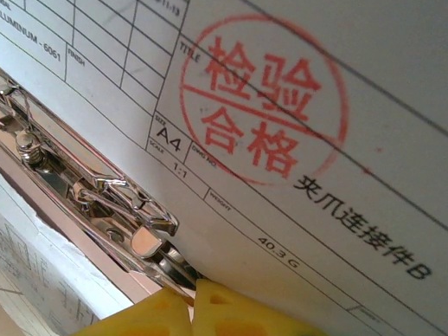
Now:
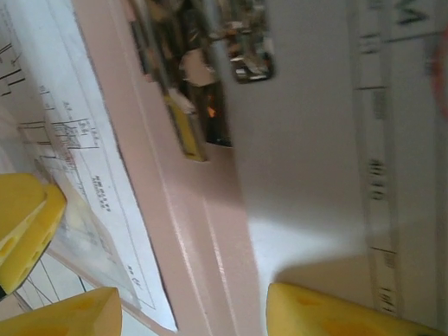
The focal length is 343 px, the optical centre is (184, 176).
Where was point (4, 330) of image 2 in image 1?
on the gripper
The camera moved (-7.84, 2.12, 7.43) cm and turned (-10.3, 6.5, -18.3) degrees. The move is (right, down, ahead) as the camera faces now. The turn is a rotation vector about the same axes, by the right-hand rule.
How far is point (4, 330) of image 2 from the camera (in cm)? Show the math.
Match in image 1: it moves with the camera, so can't triangulate
Estimated depth ≈ 6.8 cm
